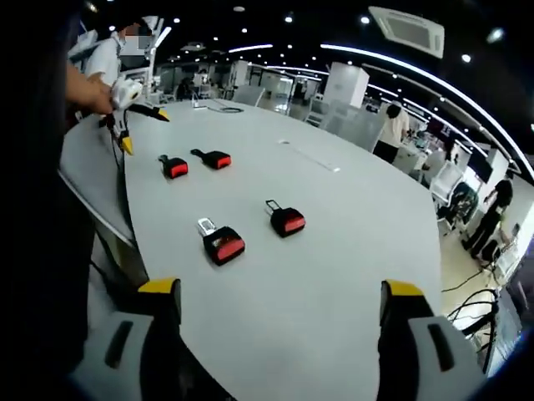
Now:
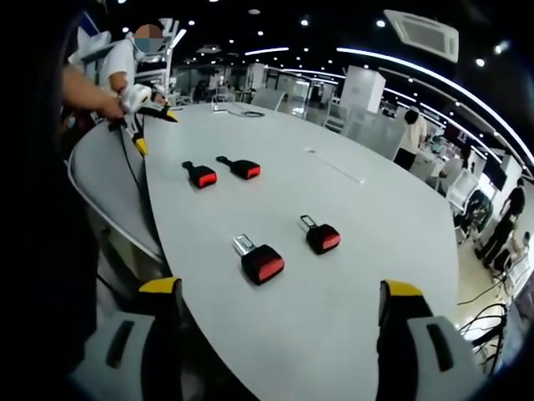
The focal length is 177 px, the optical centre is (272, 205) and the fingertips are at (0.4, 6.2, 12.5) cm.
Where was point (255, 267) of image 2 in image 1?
[215, 247]
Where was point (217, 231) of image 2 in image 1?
[185, 217]
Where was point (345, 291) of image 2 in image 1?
[309, 275]
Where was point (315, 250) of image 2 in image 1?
[279, 232]
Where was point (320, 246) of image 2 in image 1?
[283, 229]
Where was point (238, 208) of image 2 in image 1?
[206, 195]
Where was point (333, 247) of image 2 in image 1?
[297, 230]
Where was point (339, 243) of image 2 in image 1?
[304, 226]
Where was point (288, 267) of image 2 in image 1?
[249, 248]
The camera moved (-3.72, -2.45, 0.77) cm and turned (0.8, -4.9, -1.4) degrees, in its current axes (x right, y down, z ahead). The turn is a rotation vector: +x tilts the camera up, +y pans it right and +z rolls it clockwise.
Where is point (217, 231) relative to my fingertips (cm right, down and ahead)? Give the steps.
Match in image 1: (185, 217)
Lens distortion: too large to triangulate
Depth by eye ≈ 29.8 cm
Right of the camera ≈ -9.7 cm
Down from the camera ≈ 4.6 cm
From the fingertips = (right, down, depth) − fingertips = (-9.7, 4.6, 29.8) − (0.4, 6.2, 12.5) = (-10.1, -1.6, 17.3) cm
Would closing now pinch that exact spot? no
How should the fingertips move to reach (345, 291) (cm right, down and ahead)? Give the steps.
Match in image 1: (309, 275)
Lens distortion: too large to triangulate
Depth by eye ≈ 23.9 cm
Right of the camera ≈ 11.4 cm
Down from the camera ≈ 13.6 cm
From the fingertips = (right, down, depth) − fingertips = (11.4, 13.6, 23.9) − (0.4, 6.2, 12.5) = (11.0, 7.4, 11.4) cm
Would closing now pinch that exact spot? no
